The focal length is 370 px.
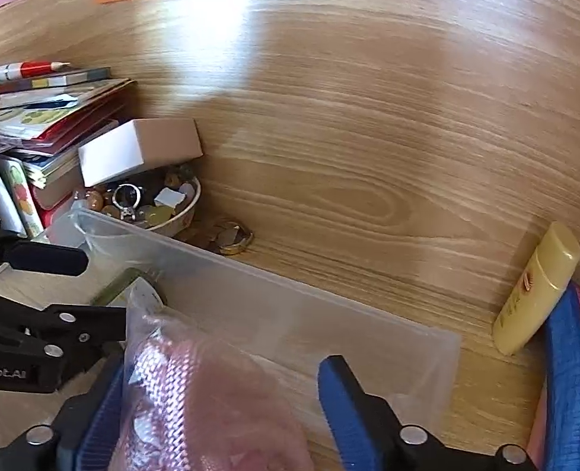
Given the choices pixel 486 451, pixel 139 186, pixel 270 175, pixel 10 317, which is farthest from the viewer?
pixel 270 175

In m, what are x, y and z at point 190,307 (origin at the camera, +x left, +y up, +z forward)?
(0.065, -0.047, 0.231)

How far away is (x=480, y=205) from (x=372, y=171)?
0.084 m

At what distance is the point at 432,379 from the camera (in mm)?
163

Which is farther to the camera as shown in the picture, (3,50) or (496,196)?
(3,50)

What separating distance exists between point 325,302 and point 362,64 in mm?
155

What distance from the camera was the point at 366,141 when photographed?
0.250 metres

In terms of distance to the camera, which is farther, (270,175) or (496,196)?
(270,175)

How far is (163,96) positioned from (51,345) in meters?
0.236

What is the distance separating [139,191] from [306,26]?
171 millimetres

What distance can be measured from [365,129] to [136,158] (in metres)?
0.158

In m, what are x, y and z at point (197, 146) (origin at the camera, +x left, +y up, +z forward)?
(0.074, 0.074, 0.290)

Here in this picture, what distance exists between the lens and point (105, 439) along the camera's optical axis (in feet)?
0.237

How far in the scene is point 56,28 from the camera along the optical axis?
0.877 ft

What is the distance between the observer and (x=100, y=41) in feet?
0.876

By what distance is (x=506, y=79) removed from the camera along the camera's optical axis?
0.188 meters

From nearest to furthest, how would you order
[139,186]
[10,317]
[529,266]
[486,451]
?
[10,317], [486,451], [529,266], [139,186]

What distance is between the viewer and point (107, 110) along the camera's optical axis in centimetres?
27.2

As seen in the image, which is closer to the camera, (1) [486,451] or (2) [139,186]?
(1) [486,451]

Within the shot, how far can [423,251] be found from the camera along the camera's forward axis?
278mm

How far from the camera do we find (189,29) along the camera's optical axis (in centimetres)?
24.1

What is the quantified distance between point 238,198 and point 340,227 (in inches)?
3.56

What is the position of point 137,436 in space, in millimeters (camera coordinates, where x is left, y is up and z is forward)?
(44, -60, 90)
